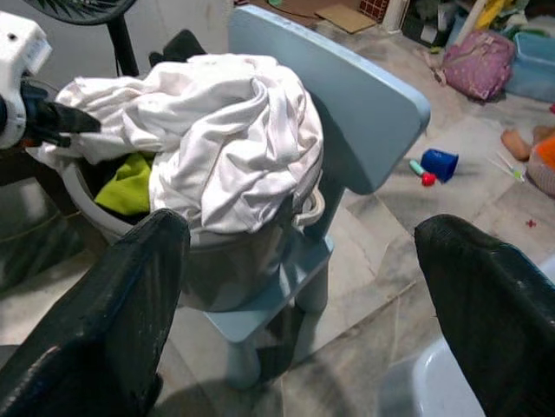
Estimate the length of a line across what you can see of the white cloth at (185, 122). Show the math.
Physical span ≈ 30.5 cm
Edge pixels: (85, 78), (304, 175)
Span in the image = √((304 − 85)² + (175 − 78)²) = 240 px
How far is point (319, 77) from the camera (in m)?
0.527
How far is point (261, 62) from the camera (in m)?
0.508
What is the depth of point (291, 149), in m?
0.387
